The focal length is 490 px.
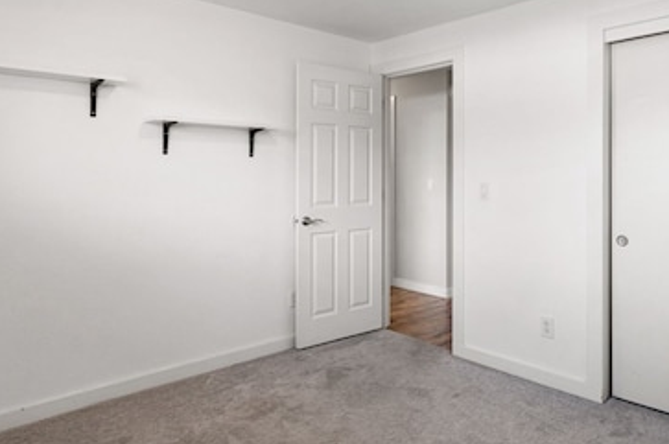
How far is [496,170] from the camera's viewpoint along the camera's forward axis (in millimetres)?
3228

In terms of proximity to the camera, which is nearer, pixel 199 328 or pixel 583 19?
pixel 583 19

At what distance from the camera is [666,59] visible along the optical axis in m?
2.42

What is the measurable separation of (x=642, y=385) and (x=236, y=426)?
2.26m

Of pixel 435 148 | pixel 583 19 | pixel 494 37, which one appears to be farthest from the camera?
pixel 435 148

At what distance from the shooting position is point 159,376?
3.32 metres

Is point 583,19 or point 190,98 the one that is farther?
point 190,98

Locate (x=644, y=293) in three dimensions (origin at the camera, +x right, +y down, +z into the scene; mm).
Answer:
(1773, 407, 2627)

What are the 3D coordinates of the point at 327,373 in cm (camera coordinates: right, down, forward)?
(-2, 98, 336)

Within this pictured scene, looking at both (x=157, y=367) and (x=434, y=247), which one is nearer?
(x=157, y=367)

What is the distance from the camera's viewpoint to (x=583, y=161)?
9.02 ft

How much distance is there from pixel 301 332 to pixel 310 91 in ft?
5.98

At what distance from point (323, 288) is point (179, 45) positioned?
6.61 feet

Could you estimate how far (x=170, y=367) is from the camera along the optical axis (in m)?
3.35

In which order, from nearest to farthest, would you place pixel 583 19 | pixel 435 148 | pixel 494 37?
pixel 583 19 < pixel 494 37 < pixel 435 148

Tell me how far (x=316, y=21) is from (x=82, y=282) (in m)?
2.34

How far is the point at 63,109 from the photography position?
2.89 metres

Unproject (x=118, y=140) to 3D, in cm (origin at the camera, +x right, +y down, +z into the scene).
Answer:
(-127, -51, 307)

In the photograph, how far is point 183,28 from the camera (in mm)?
3229

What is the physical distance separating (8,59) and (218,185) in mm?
1329

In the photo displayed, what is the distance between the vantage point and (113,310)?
3143 mm

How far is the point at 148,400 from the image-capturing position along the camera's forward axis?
3116 millimetres

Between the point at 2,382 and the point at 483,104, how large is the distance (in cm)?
323
